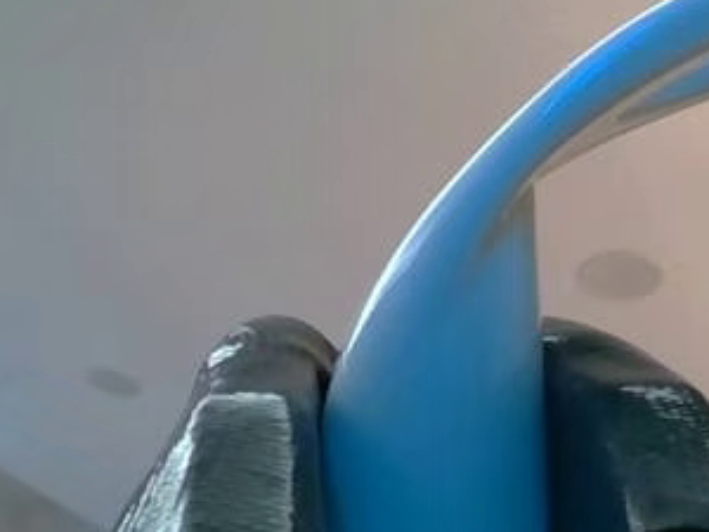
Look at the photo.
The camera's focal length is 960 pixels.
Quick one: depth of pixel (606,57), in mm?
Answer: 82 mm
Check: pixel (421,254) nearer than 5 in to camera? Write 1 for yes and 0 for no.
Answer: 1
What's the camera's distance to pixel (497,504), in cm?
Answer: 7.6 cm
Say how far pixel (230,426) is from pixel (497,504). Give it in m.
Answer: 0.023 m
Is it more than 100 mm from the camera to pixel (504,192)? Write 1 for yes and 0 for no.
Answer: 0
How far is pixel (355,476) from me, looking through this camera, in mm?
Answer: 76 mm
